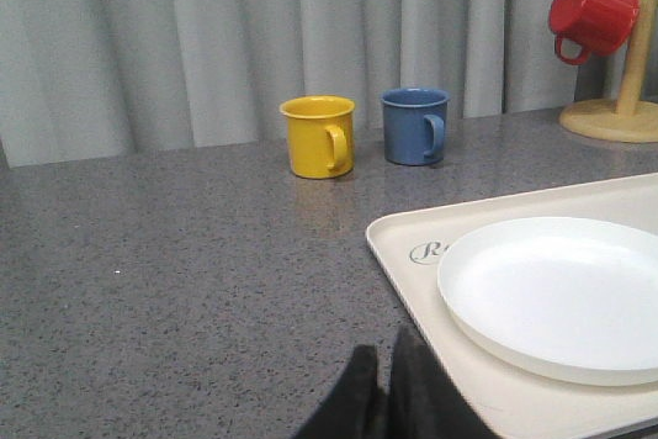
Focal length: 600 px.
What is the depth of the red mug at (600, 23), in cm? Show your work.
True span ≈ 8.9 cm
Edges: (550, 23), (633, 23)
Span in pixels = 633 - 550 = 83 px
Distance from the camera = focal length · true span / span in pixels = 600 · 8.9 / 83 = 64.3 cm
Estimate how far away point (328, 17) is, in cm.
70.1
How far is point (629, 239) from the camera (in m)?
0.455
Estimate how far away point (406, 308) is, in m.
0.410
